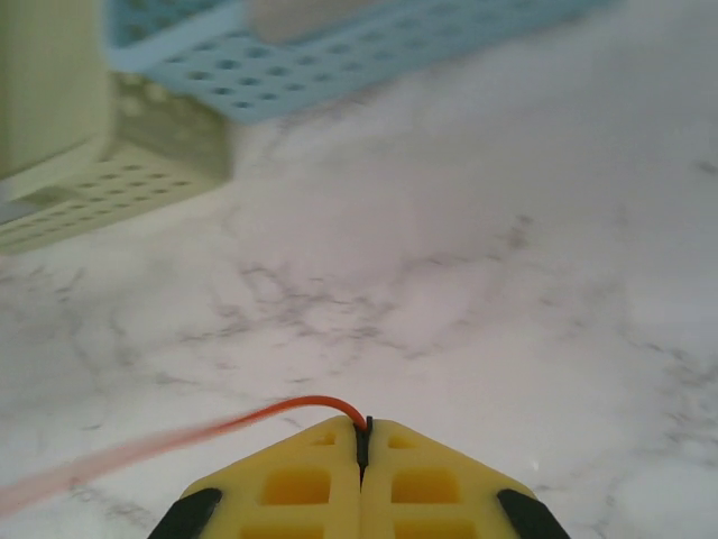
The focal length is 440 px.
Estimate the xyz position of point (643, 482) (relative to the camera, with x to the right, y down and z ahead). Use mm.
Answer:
(105, 77, 162)

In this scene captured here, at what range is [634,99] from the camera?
6.95 inches

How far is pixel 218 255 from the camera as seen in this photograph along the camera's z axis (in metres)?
0.247

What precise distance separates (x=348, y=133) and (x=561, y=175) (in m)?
0.103

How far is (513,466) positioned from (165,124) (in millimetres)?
211

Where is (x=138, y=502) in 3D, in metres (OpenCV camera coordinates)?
(-0.126, 0.131, 0.250)

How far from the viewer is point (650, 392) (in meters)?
0.164

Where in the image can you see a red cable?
[307,401]

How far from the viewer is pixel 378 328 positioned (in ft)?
0.679

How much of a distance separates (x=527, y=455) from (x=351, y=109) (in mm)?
178

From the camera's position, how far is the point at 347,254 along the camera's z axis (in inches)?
8.55

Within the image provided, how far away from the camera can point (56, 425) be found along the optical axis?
0.926ft

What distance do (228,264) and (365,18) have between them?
0.142m

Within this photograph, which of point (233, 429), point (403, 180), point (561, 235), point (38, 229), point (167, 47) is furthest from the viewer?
point (38, 229)

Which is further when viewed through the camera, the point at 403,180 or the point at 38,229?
the point at 38,229

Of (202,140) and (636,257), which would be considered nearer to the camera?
(636,257)

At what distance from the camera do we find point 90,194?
22.3cm

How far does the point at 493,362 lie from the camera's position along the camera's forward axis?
187mm
